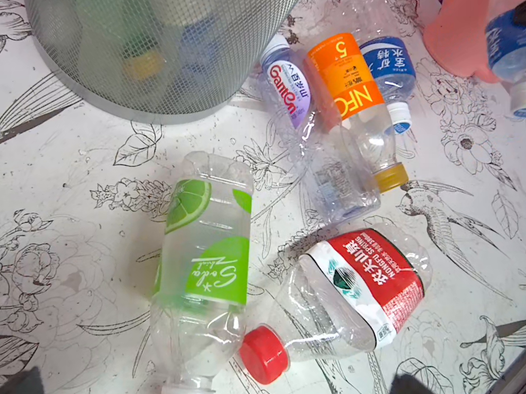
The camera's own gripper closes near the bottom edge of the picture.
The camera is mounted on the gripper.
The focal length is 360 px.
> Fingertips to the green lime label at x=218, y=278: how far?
Around 12.5 cm
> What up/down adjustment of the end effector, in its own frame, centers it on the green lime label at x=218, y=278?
Down 5.6 cm
